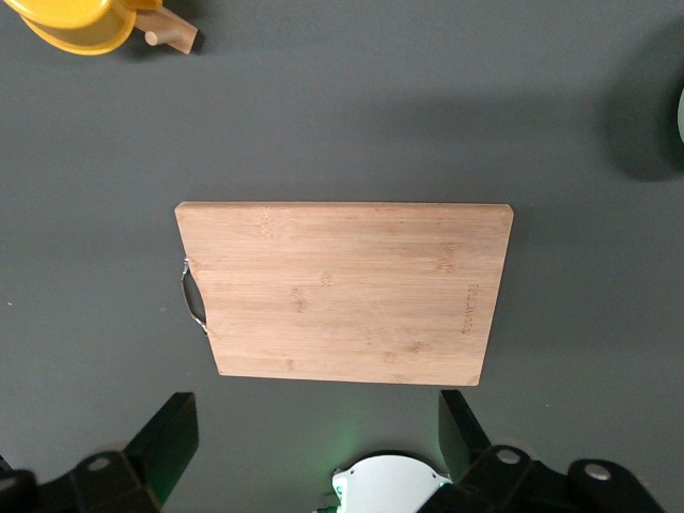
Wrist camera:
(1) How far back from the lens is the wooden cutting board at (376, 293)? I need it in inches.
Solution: about 17.6 inches
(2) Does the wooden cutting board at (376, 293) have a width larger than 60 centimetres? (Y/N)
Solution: N
